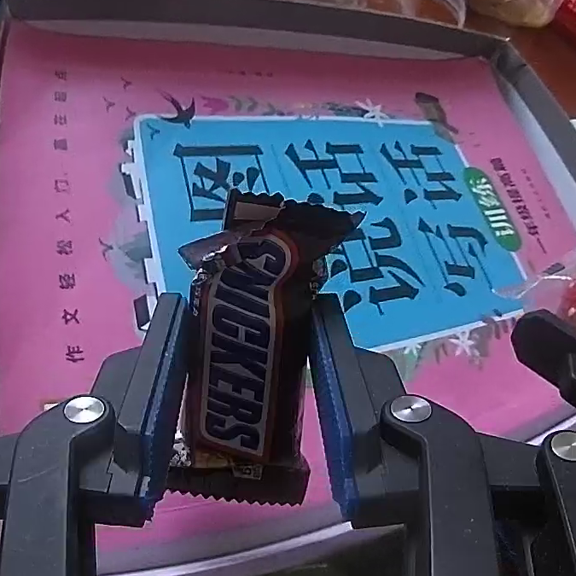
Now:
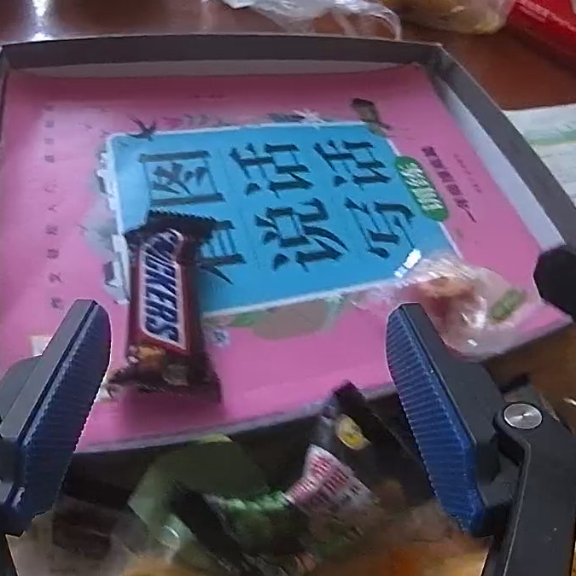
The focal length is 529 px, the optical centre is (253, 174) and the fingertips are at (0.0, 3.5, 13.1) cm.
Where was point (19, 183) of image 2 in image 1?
[21, 176]
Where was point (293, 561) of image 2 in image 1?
out of view
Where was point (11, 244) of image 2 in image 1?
[11, 263]
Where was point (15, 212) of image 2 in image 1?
[17, 218]
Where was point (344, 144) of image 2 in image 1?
[411, 149]
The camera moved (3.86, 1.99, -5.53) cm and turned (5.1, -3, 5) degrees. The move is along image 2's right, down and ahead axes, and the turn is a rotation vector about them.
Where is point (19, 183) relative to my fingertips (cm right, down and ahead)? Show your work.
Same point in image 1: (21, 176)
Lens distortion: noticeable, but triangulation still works here
Without the rotation = (21, 176) rotated by (-5.1, 3, -5) degrees = (55, 241)
Disparity in y = 241 - 183 = 58 px
Pixels from centre = 241 - 174 = 67 px
Depth = (focal length * move down - pixels from centre * move ahead) / disparity = (529 * 1.99 - 67 * (-5.53)) / 58 = (1052.71 - (-370.51)) / 58 = 1423.22 / 58 = 24.5 cm
Right of the camera: about -11.7 cm
Down from the camera: about 0.5 cm
Offset = (right, down, depth) - fingertips = (-11.7, 0.5, 24.5) - (0.0, 3.5, 13.1) = (-11.7, -3.0, 11.4) cm
Is that point where the fingertips would close? no
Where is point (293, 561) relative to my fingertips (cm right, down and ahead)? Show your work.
Same point in image 1: out of view, so can't triangulate
Estimated depth: about 12.9 cm
Right of the camera: about 1.2 cm
Down from the camera: about 11.8 cm
Offset = (right, down, depth) - fingertips = (1.2, 11.8, 12.9) - (0.0, 3.5, 13.1) = (1.2, 8.3, -0.2) cm
Is that point where the fingertips would close? no
